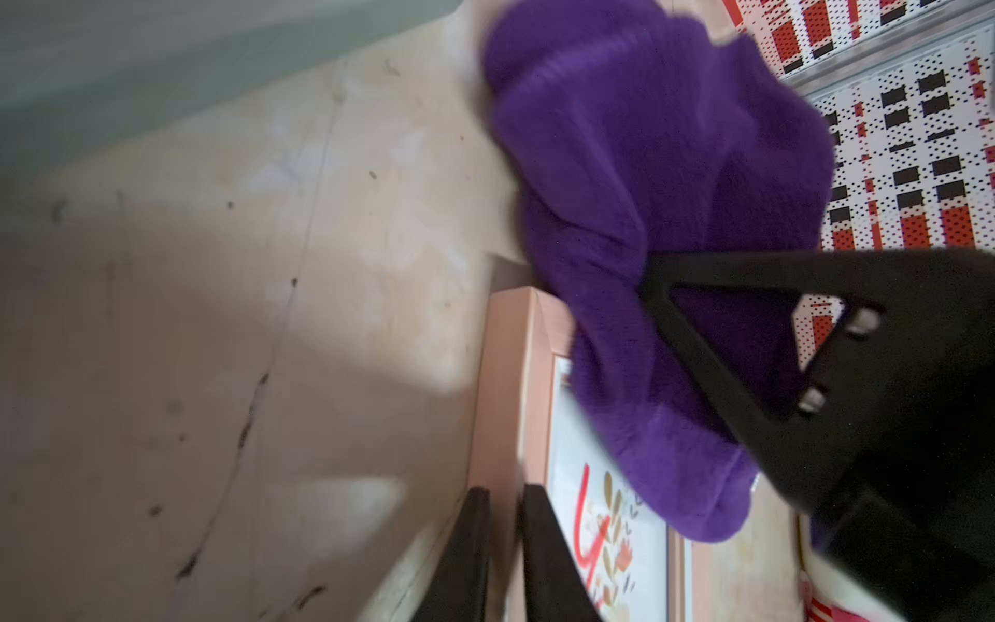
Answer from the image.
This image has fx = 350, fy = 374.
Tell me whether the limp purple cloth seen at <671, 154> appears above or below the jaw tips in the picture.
above
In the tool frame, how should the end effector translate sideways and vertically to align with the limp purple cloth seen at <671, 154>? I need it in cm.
right 5.7, then up 7.8
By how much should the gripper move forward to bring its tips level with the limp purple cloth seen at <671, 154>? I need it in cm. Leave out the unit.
6.2
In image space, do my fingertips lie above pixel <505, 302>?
no
